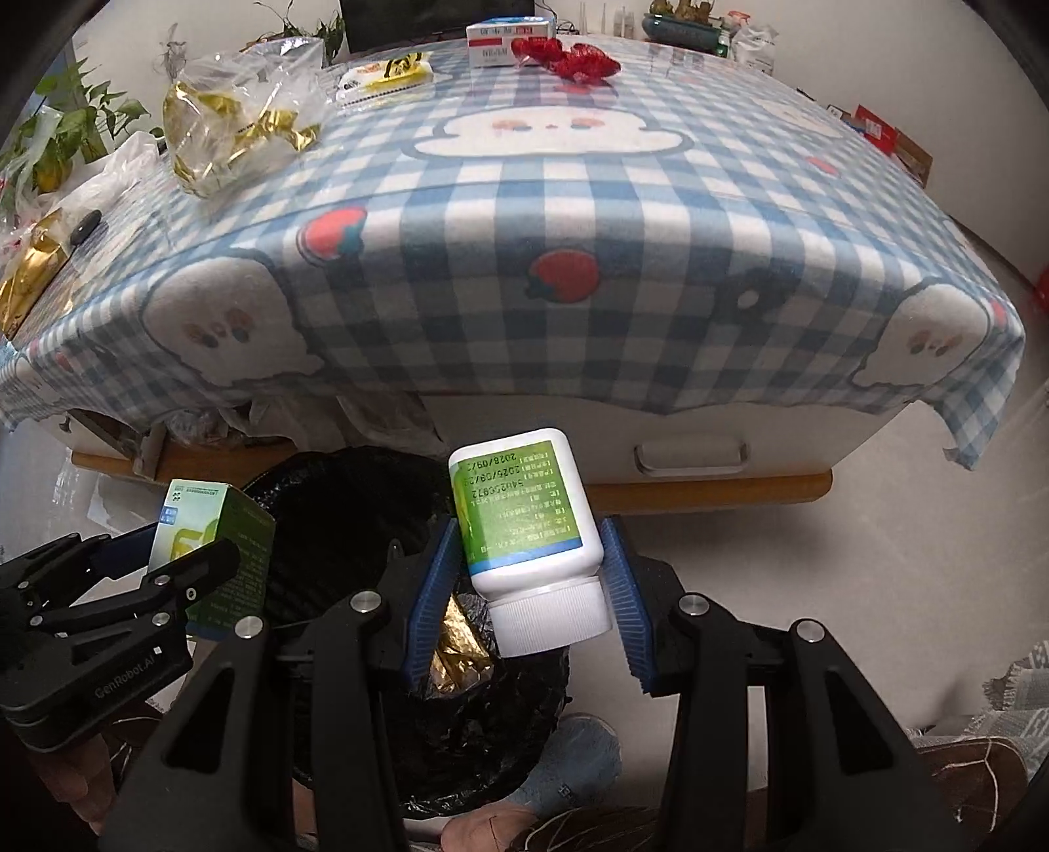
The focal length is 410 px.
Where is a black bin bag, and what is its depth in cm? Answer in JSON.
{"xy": [467, 750], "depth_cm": 21.3}
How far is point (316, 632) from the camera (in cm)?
6.4
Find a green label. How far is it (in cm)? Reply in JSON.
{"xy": [511, 498], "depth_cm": 11.8}
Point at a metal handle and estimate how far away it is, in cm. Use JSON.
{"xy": [646, 468], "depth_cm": 30.4}
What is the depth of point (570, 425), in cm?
28.2
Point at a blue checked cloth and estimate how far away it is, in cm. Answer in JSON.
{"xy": [668, 238], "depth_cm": 10.9}
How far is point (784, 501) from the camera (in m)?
0.376
